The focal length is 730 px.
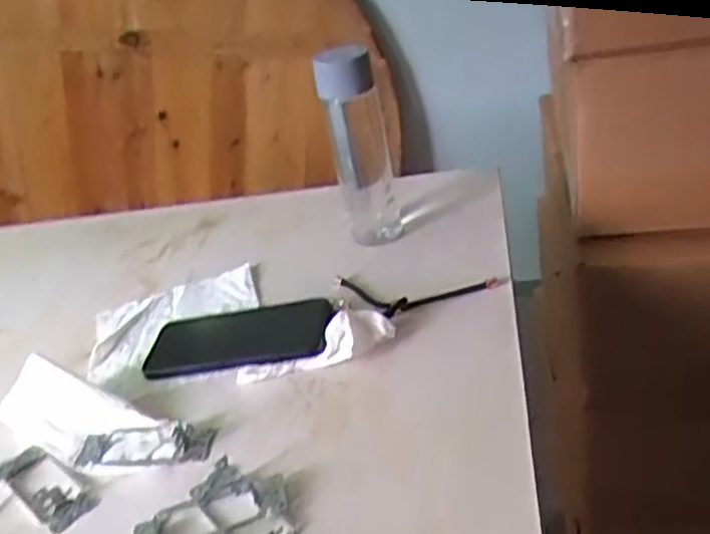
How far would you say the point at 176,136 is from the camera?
1.544 meters

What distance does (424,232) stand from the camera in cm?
72.9

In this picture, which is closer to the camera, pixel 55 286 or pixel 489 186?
pixel 489 186

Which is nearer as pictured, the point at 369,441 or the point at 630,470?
the point at 369,441

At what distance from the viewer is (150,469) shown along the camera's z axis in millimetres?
528

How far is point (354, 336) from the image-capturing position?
0.599 m

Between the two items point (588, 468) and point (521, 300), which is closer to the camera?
point (588, 468)

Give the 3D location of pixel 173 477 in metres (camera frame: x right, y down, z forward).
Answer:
(-0.131, 0.152, 0.528)

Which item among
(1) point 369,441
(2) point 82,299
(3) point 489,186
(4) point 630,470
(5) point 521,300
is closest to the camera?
(1) point 369,441

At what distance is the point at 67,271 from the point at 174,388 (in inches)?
12.49

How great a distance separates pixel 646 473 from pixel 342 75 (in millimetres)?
640

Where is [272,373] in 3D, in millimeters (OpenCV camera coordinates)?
(-68, 88, 603)

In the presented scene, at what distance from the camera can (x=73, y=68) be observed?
4.721 feet

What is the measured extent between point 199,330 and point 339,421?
0.610 ft

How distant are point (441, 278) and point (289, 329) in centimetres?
18.6

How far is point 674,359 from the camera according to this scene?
825 millimetres

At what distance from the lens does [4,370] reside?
73.6 cm

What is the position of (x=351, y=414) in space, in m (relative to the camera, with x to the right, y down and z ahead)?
(-0.003, 0.112, 0.559)

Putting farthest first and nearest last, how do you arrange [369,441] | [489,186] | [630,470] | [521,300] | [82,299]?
[521,300] → [630,470] → [82,299] → [489,186] → [369,441]

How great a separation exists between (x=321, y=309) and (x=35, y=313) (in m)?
0.423

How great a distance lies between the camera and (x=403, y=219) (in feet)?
2.581

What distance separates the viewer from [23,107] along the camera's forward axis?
4.817ft

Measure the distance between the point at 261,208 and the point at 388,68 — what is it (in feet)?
2.511
